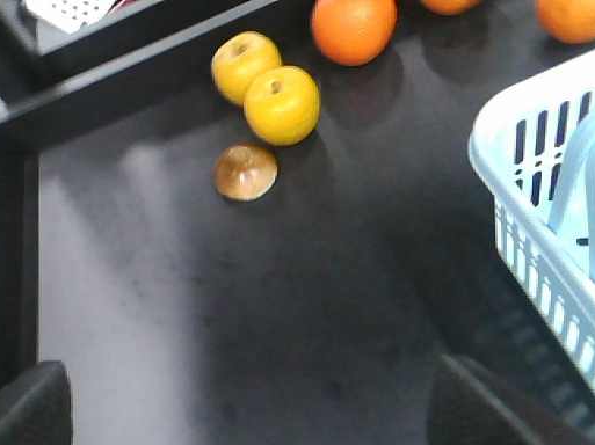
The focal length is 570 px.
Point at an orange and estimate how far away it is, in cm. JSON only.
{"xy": [352, 29], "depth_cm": 62.1}
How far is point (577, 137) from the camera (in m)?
0.283
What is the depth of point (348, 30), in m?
0.623
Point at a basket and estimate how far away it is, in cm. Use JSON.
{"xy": [552, 144], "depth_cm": 43.6}
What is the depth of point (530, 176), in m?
0.456
